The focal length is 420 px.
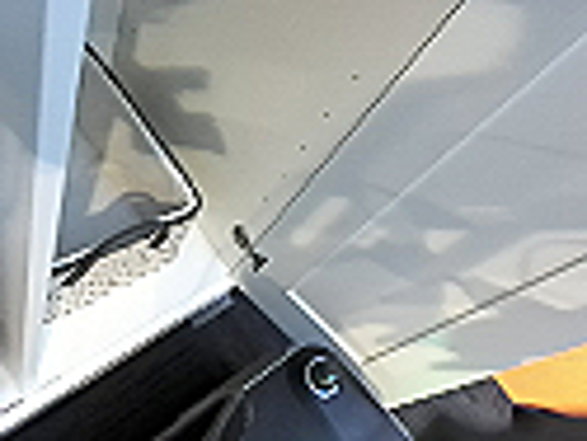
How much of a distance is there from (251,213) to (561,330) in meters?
0.50

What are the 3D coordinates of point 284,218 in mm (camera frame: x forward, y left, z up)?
(712, 16, 4)

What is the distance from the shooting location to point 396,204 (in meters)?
0.58

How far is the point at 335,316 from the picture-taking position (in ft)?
2.53

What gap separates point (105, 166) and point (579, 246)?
0.84 m

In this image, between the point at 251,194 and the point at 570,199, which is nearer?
the point at 570,199

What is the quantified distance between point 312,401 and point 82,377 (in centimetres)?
37.6

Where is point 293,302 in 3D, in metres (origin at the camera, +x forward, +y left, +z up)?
(0.807, 0.000, -0.159)

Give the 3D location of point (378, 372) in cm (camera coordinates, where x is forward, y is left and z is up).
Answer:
(77.7, -15.8, -28.5)

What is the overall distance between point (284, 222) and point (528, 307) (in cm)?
38.2

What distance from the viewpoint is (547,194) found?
1.530 feet

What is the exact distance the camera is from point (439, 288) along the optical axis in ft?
2.02

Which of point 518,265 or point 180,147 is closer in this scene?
point 518,265

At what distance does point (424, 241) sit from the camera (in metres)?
0.58

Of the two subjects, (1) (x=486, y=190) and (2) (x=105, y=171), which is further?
(2) (x=105, y=171)

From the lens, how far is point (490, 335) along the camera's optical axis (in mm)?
599

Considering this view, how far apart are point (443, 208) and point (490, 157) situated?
91mm

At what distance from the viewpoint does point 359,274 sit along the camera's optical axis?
69.0 cm

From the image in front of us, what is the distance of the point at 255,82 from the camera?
2.064 ft

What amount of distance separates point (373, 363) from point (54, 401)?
53.7 centimetres

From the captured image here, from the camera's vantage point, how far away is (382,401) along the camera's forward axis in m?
0.81
